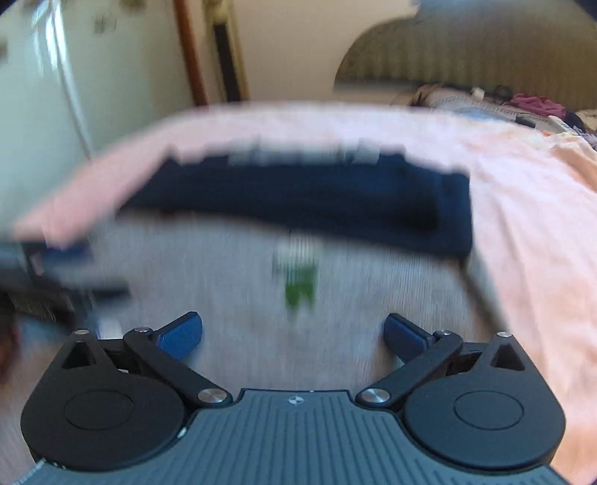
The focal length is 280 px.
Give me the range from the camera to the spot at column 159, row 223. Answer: 25.3 cm.
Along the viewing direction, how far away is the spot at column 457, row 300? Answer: 14.0 cm.
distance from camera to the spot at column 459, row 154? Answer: 30.3 cm.
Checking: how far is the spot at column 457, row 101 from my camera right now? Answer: 70.3 cm.
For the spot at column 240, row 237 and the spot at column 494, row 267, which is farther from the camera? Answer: The spot at column 240, row 237.
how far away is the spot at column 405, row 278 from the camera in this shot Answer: 16.1 cm.
